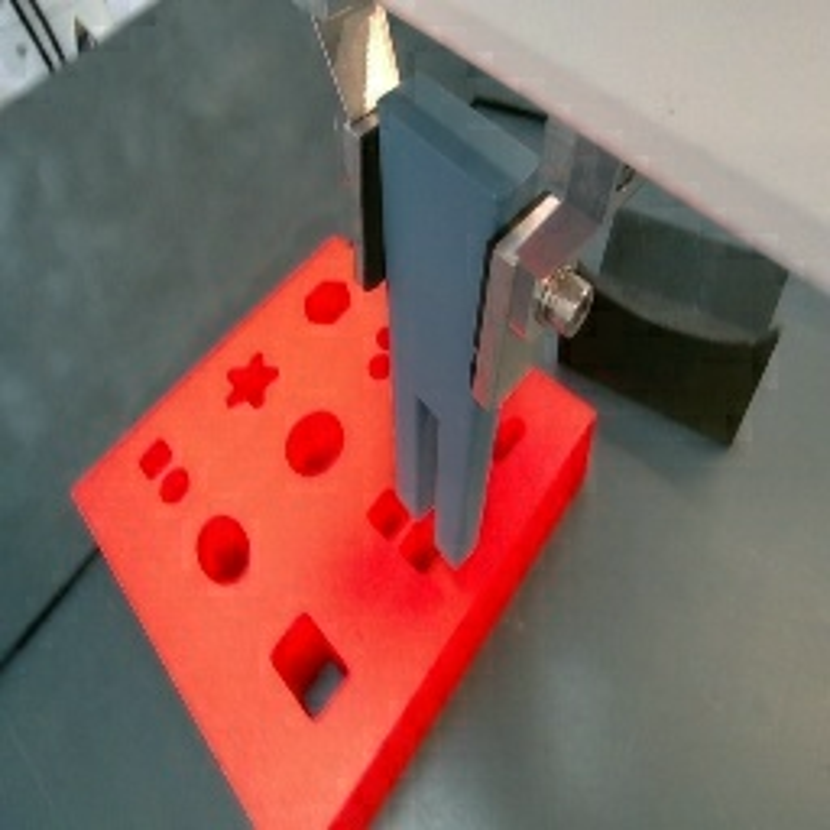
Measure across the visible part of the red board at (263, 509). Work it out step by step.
Actual size ~ 24.1 cm
Endpoints: (137, 425), (474, 650)
Size in the image = sqrt((474 - 137)**2 + (650 - 425)**2) = 405 px
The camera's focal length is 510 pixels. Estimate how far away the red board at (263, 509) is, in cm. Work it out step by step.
Distance = focal length * actual size / size in the image = 510 * 24.1 / 405 = 30.3 cm
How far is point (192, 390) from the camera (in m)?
0.34
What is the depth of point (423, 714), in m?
0.25
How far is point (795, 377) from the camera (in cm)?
34.0
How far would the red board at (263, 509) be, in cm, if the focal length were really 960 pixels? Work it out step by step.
Distance = focal length * actual size / size in the image = 960 * 24.1 / 405 = 57.1 cm
